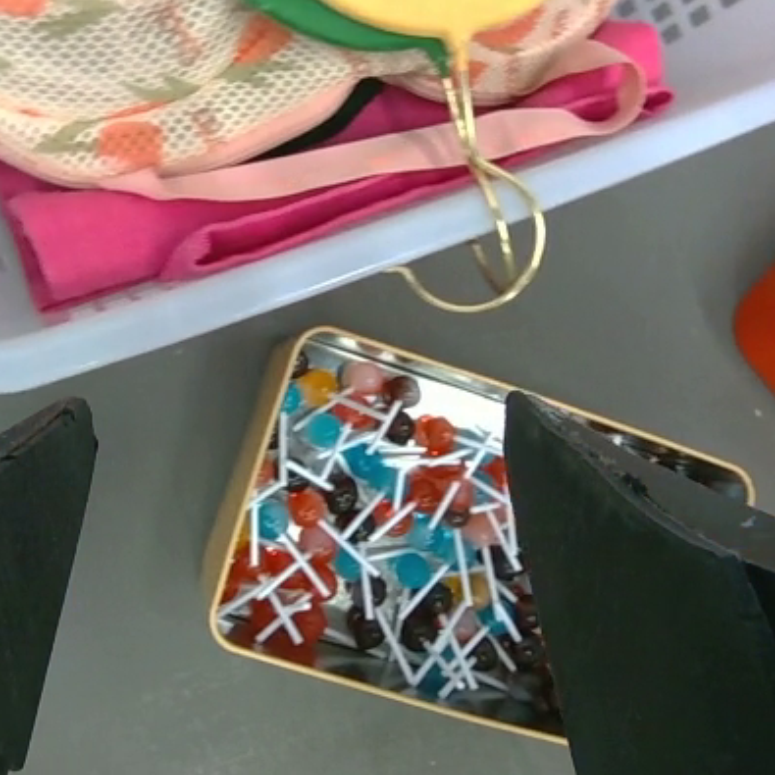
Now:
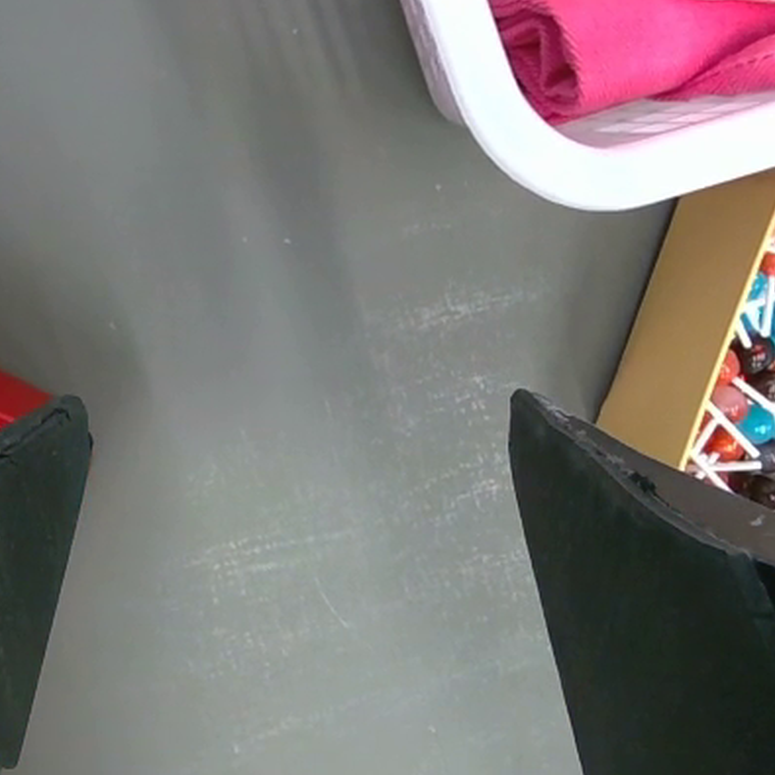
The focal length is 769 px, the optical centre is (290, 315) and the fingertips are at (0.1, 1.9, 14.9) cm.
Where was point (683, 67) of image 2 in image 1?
[148, 257]
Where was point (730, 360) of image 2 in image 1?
[312, 502]
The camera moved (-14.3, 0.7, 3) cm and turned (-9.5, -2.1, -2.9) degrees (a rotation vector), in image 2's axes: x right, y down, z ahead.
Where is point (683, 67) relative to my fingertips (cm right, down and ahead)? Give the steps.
In image 1: (148, 257)
Lens distortion: small
Without the rotation = (148, 257) rotated by (9.5, 2.1, 2.9) degrees = (180, 120)
Disparity in x = 180 - 683 = -503 px
Pixels from centre = 180 - 290 = -110 px
Depth = (focal length * move right - pixels from centre * move ahead) / disparity = (769 * (-14.3) - (-110) * 3) / (-503) = (-10996.7 - (-330)) / (-503) = -10666.7 / (-503) = 21.2 cm
Right of the camera = (x - centre x) * depth / focal length = (683 - 290) * 21.2 / 769 = 10.8 cm
Down from the camera = (y - centre y) * depth / focal length = (67 - 315) * 21.2 / 769 = -6.8 cm
Offset = (right, down, depth) - fingertips = (10.8, -6.8, 21.2) - (0.1, 1.9, 14.9) = (10.7, -8.7, 6.3) cm
Between the fingers? no
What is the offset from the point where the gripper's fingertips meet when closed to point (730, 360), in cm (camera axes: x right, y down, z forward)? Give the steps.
In image 1: (312, 502)
Lens distortion: small
Without the rotation = (312, 502) rotated by (9.5, 2.1, 2.9) degrees = (333, 373)
Disparity in x = 333 - 730 = -397 px
Pixels from centre = 333 - 290 = 43 px
Depth = (focal length * move right - pixels from centre * move ahead) / disparity = (769 * (-14.3) - 43 * 3) / (-397) = (-10996.7 - 129) / (-397) = -11125.7 / (-397) = 28.0 cm
Right of the camera ≈ 16.2 cm
Down from the camera ≈ 1.6 cm
Offset = (right, down, depth) - fingertips = (16.2, 1.6, 28.0) - (0.1, 1.9, 14.9) = (16.1, -0.3, 13.1) cm
Between the fingers? no
